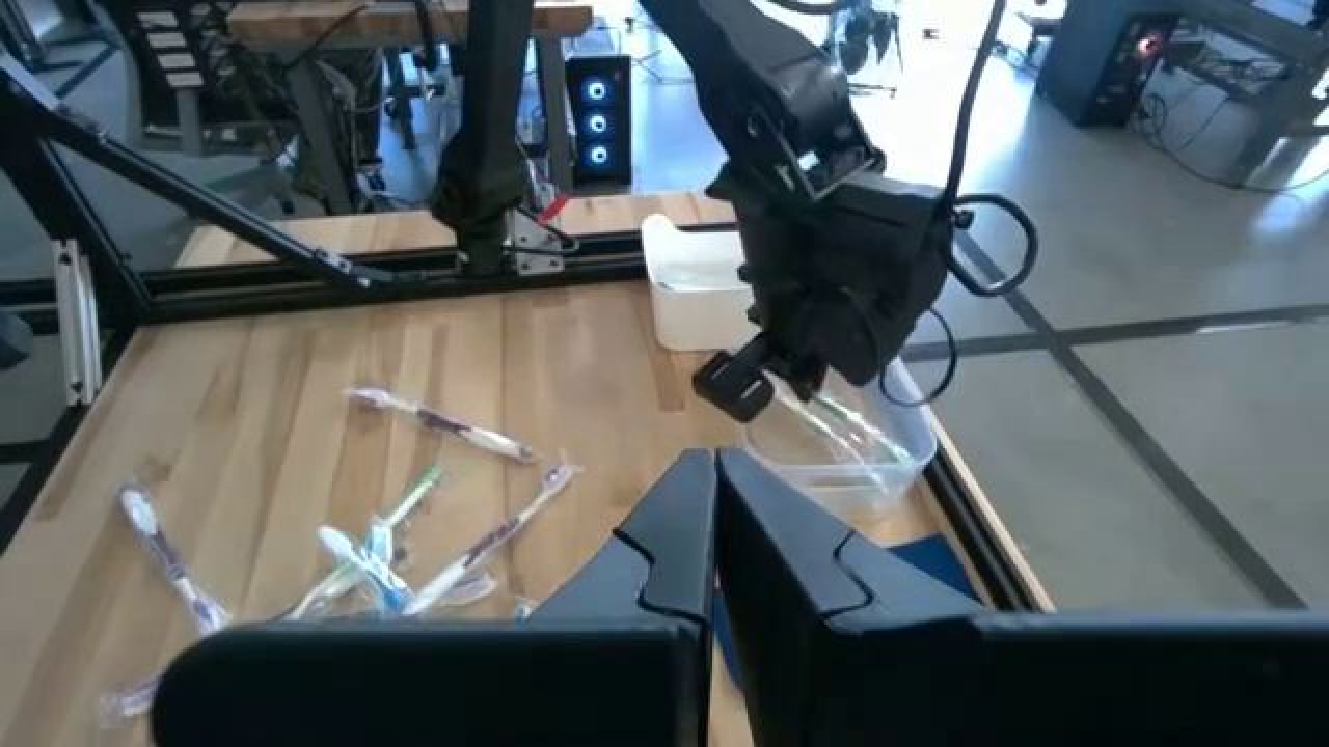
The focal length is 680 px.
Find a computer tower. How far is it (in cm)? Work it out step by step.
Position in the image: (1114, 34)
Endpoints: (1055, 38), (1147, 78)
Size in pixels = √((1147 - 1055)² + (78 - 38)²) = 100 px
Actual size ≈ 43.1 cm
Depth = focal length · actual size / size in pixels = 680 · 43.1 / 100 = 293.1 cm
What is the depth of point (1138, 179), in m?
2.712
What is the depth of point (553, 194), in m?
0.839
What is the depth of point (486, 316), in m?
0.716
